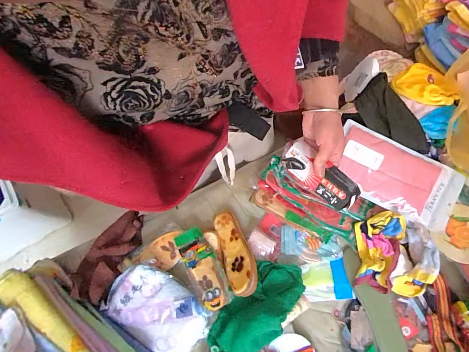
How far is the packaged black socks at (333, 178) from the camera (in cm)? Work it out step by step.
Endpoints: (286, 151), (352, 205)
Actual size ≈ 14.1 cm
Size in pixels = sqrt((352 - 286)^2 + (205 - 151)^2) = 85 px
Focal length ≈ 280 px
Distance from the camera = focal length * actual size / size in pixels = 280 * 14.1 / 85 = 46.4 cm
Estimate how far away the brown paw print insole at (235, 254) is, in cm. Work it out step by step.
Endpoints: (222, 212), (250, 295)
Actual size ≈ 19.7 cm
Size in pixels = sqrt((250 - 222)^2 + (295 - 212)^2) = 88 px
Distance from the camera = focal length * actual size / size in pixels = 280 * 19.7 / 88 = 62.7 cm
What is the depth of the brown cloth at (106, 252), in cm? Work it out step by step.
Endpoints: (138, 211), (78, 297)
Actual size ≈ 23.4 cm
Size in pixels = sqrt((138 - 78)^2 + (297 - 211)^2) = 105 px
Distance from the camera = focal length * actual size / size in pixels = 280 * 23.4 / 105 = 62.4 cm
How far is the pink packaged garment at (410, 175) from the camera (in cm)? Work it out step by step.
Endpoints: (342, 152), (453, 206)
Actual size ≈ 28.3 cm
Size in pixels = sqrt((453 - 342)^2 + (206 - 152)^2) = 123 px
Distance from the camera = focal length * actual size / size in pixels = 280 * 28.3 / 123 = 64.4 cm
